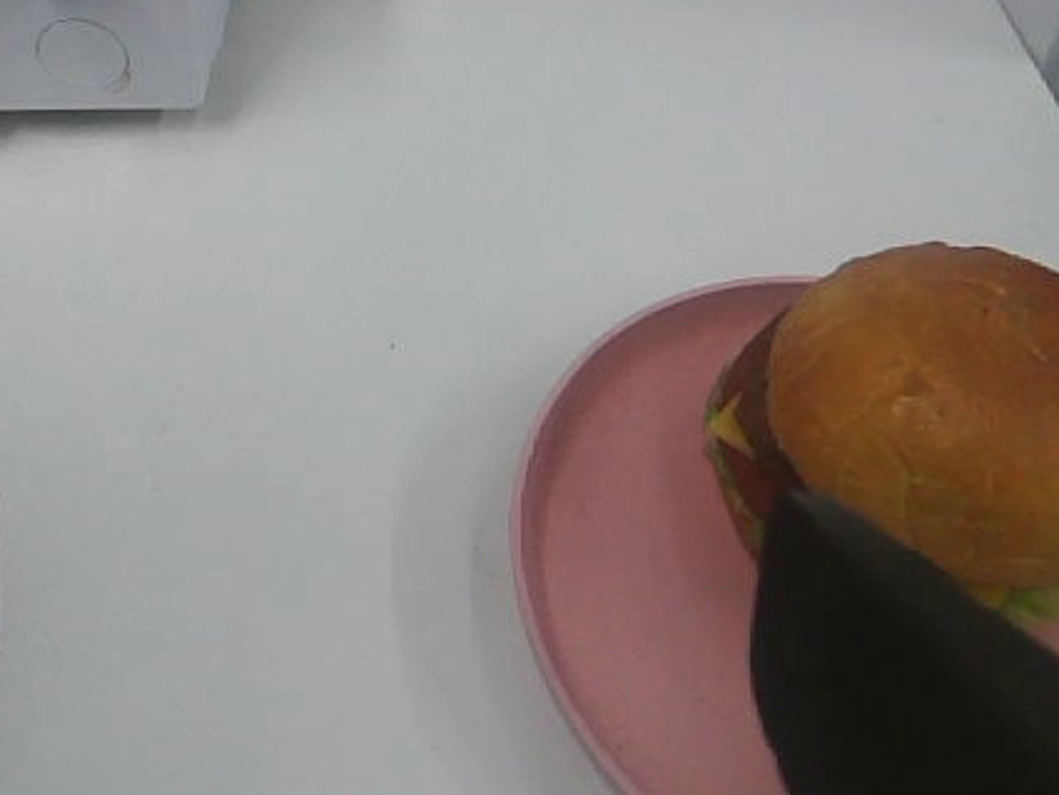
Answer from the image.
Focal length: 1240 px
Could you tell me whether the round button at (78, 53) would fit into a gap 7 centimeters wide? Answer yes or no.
yes
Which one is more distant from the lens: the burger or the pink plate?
the pink plate
